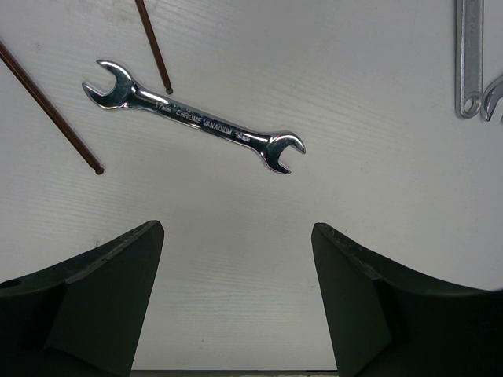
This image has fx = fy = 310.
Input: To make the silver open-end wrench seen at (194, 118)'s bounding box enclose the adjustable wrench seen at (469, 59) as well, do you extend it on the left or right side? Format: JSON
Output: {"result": "right"}
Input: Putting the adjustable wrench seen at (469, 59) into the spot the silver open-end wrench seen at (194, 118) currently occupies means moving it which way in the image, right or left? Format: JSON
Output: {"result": "left"}
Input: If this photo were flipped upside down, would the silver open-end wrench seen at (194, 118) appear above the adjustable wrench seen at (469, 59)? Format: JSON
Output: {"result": "yes"}
